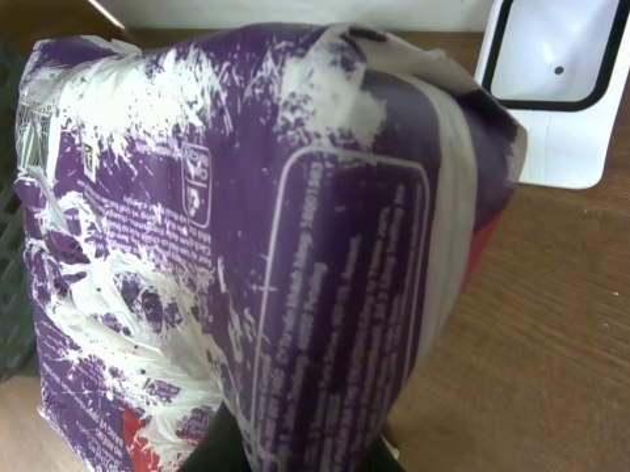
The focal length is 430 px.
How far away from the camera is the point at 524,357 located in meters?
0.291

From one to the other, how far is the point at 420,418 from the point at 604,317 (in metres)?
0.136

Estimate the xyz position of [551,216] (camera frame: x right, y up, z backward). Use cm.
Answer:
(17.0, 1.4, -31.6)

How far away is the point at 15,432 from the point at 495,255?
1.967ft

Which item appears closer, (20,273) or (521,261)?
(521,261)

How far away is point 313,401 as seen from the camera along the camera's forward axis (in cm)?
6.1

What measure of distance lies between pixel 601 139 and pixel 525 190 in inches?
2.81

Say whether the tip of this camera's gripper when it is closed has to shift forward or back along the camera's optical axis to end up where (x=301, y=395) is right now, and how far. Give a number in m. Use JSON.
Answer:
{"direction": "back", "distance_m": 0.033}

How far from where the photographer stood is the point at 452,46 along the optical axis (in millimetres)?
418

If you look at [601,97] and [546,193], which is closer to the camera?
[601,97]

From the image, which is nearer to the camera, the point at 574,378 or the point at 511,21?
the point at 574,378

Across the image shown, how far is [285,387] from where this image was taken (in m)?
0.061

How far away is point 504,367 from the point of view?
0.966 ft

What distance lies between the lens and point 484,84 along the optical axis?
0.978 ft

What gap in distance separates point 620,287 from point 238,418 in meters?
0.297

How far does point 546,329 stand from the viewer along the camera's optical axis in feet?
0.956

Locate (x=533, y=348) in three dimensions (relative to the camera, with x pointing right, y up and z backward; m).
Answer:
(0.145, -0.075, -0.291)

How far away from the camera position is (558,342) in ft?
0.936

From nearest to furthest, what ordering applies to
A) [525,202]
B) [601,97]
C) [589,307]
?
[601,97]
[589,307]
[525,202]

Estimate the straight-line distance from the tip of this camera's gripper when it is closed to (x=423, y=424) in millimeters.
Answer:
246

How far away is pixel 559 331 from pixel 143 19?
795mm

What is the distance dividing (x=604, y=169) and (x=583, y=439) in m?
0.182

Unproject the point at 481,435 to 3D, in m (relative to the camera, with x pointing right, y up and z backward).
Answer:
(0.109, -0.132, -0.286)

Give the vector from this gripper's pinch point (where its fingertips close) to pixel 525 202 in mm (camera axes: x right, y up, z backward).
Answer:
(164, 60, -234)

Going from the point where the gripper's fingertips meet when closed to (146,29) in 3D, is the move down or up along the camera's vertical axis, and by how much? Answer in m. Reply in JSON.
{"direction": "up", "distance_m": 0.414}

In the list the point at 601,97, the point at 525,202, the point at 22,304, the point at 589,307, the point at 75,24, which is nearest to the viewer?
the point at 601,97

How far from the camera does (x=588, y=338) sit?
0.279m
